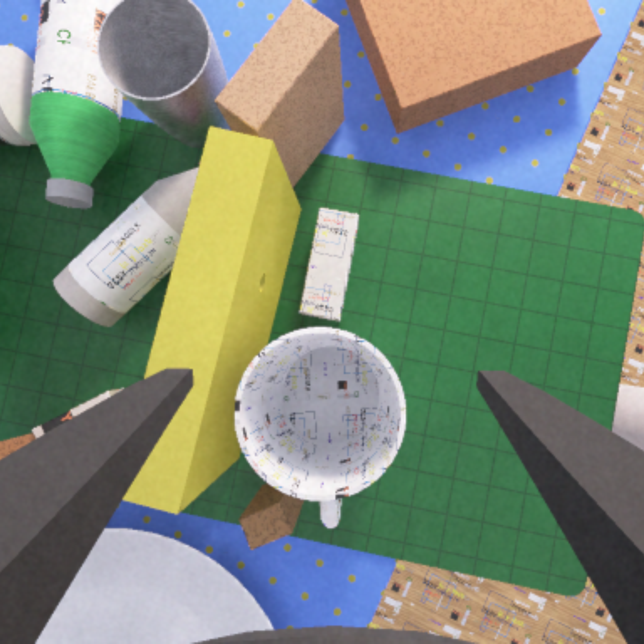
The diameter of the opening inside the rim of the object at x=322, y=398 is 4 inches.
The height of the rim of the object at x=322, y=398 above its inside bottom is 4 inches.
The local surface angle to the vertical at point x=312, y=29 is 90 deg.
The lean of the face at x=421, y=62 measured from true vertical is 90 deg.
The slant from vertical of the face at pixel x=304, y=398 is 90 deg.
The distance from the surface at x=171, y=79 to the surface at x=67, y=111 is 3 inches.
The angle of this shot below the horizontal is 84 deg.
